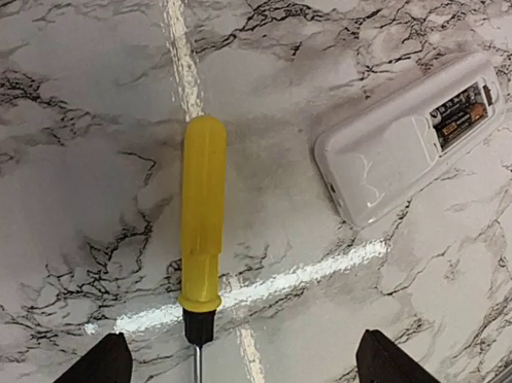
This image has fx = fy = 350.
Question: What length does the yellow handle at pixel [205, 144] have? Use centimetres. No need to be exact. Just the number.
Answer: 8

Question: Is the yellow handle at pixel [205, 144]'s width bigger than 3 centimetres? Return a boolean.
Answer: false

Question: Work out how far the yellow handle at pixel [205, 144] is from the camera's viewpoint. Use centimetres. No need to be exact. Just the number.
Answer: 14

